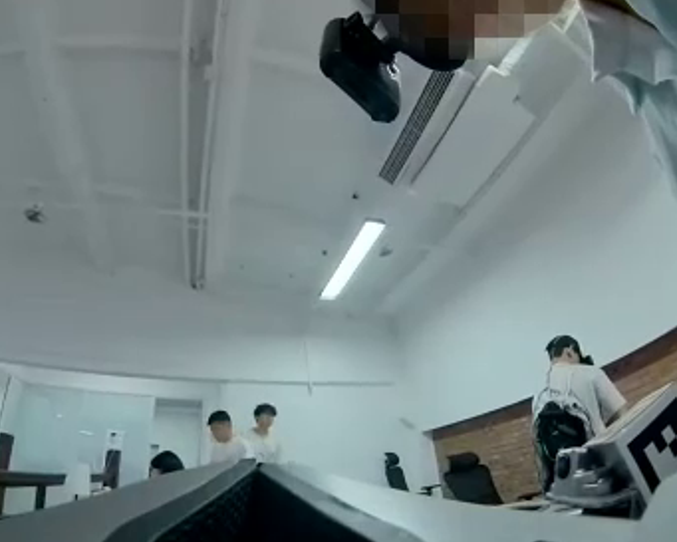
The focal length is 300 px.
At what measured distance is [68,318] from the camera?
2.662 metres

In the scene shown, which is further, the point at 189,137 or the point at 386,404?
the point at 386,404

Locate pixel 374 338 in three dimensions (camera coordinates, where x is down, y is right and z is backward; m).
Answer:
(0.983, 0.544, -4.404)

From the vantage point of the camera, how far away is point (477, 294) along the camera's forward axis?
345.0cm

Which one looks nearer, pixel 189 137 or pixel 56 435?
pixel 189 137

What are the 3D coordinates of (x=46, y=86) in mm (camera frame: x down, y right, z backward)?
(-1563, -2108, -1455)

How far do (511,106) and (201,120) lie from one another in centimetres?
221.7

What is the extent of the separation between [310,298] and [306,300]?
6.8 centimetres

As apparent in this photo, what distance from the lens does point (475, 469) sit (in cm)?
237.8

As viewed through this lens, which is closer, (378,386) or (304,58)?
(304,58)

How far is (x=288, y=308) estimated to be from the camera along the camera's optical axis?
4.085 metres

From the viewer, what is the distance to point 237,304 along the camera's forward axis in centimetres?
378.5

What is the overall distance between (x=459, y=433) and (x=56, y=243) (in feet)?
18.273

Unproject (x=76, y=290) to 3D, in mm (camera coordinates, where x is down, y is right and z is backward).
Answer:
(168, -3283, -2863)

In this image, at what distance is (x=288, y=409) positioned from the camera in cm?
335.0

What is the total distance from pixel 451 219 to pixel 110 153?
3518 mm

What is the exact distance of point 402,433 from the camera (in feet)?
12.371

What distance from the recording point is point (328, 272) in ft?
12.879

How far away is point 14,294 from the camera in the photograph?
239.9 centimetres

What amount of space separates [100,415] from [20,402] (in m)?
1.570

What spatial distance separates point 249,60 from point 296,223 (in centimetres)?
168.7
